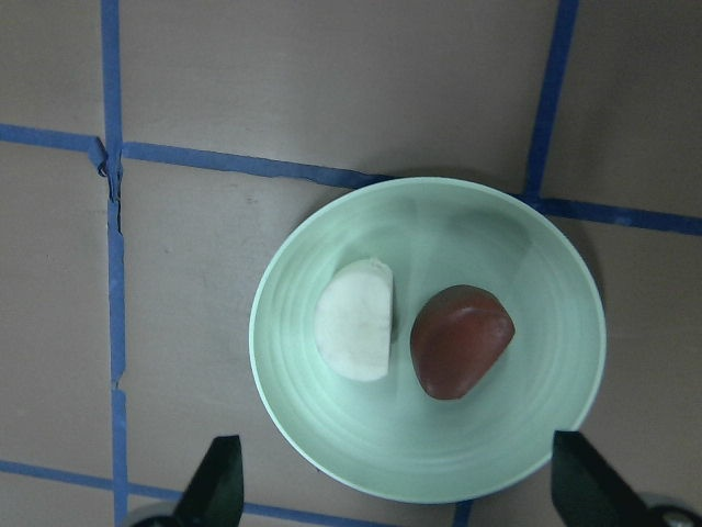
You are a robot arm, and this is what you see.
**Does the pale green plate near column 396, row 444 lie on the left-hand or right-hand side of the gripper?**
Right.

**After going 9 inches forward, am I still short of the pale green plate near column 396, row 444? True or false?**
False.

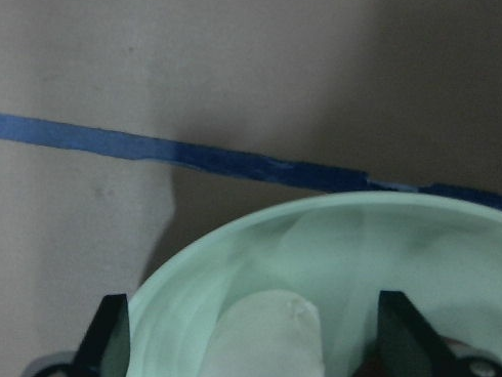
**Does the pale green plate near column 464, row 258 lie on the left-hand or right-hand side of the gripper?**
Right.

